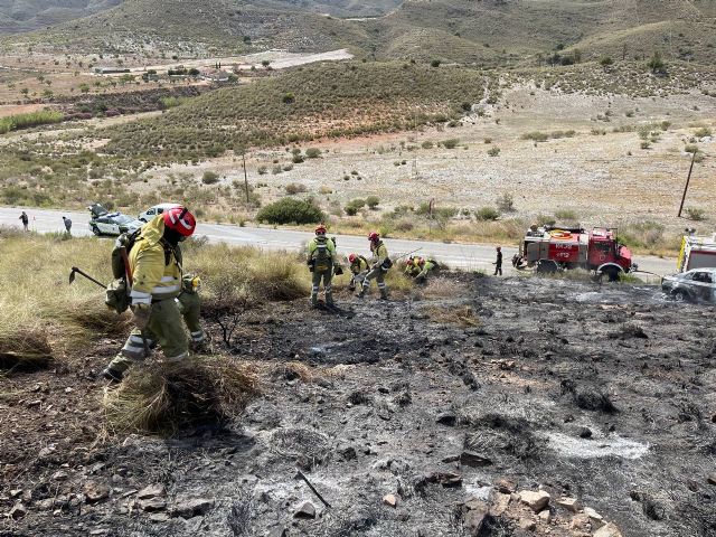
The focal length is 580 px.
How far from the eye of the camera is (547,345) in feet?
32.0

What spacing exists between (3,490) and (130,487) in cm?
96

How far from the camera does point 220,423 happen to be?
19.6 feet

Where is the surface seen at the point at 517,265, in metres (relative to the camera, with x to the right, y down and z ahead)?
(5.15, -0.09, 18.67)

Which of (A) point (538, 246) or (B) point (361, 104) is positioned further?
(B) point (361, 104)

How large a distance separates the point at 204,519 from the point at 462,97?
62492 millimetres

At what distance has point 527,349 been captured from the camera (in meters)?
9.45

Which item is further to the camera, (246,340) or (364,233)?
(364,233)

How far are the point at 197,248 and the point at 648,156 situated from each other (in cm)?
3245

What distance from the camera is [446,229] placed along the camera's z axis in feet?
88.9

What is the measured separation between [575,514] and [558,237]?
45.3 feet

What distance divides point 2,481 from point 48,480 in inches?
13.4

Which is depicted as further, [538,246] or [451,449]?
[538,246]

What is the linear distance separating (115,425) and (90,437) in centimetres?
24

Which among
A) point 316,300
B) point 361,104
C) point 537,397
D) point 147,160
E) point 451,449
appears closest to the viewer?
point 451,449

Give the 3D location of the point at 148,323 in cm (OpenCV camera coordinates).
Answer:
(-222, 59, 612)

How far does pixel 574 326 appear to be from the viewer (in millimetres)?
11289

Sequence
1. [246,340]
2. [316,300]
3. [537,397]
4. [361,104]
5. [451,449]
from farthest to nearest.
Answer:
[361,104]
[316,300]
[246,340]
[537,397]
[451,449]

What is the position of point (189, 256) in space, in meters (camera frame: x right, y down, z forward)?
(-4.25, -0.30, 14.59)

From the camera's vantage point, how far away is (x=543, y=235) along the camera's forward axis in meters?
17.9

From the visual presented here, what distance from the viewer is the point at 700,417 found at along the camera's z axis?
6910 mm

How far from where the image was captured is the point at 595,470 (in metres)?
5.71

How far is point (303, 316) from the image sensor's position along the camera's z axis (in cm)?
1088
